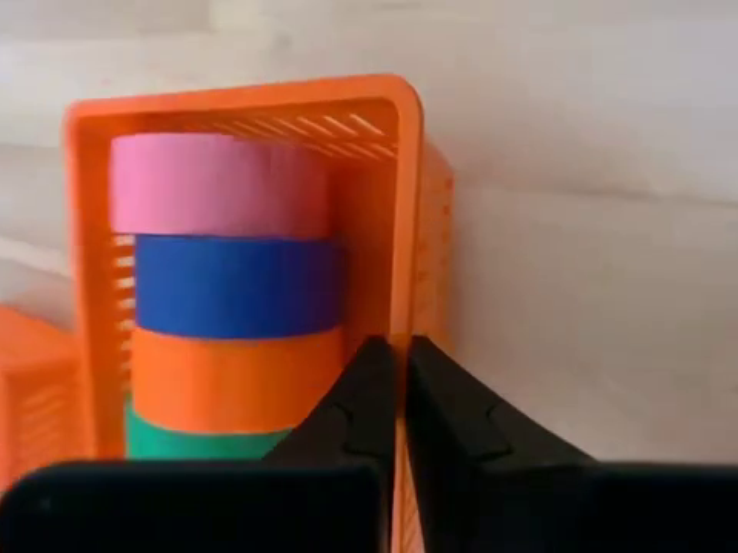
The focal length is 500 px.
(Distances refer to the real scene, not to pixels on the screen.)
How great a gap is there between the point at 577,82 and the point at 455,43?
0.037 m

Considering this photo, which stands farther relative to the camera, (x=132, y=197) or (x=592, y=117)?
(x=592, y=117)

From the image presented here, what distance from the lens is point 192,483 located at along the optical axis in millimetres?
33

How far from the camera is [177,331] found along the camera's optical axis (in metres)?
0.110

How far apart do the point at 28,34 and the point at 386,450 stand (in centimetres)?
25.4

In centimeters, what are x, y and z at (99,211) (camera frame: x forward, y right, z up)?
(13.0, -7.2, 1.7)

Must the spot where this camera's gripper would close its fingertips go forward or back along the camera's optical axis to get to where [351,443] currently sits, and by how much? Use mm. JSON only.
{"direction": "back", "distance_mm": 48}

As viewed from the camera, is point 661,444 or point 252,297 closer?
point 252,297

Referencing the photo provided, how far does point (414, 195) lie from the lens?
0.300ft

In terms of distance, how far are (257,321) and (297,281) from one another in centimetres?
1.3

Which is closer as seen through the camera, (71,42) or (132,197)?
(132,197)

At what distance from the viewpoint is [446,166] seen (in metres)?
0.150

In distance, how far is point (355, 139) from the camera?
0.120m

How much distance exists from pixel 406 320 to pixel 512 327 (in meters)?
0.072

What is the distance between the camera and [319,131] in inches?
4.60

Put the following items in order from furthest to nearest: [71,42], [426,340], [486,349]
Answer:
1. [71,42]
2. [486,349]
3. [426,340]

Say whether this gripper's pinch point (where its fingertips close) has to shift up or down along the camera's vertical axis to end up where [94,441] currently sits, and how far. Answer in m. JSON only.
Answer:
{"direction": "down", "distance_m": 0.029}

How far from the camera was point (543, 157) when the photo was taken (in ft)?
0.477

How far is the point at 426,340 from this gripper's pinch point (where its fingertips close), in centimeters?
1.0

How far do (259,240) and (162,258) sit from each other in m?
0.022

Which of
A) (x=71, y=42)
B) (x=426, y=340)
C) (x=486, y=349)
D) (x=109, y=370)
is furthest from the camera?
(x=71, y=42)

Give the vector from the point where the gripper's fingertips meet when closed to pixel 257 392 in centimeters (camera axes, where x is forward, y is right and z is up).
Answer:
(0.3, -3.3, -0.8)

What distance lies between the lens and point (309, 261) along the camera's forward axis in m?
0.119

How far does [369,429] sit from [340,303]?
70mm

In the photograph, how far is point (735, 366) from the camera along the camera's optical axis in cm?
13.5

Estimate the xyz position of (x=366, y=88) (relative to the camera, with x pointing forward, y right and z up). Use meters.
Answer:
(0.092, 0.000, 0.035)

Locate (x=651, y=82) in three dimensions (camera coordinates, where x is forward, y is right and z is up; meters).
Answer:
(0.132, 0.074, 0.051)
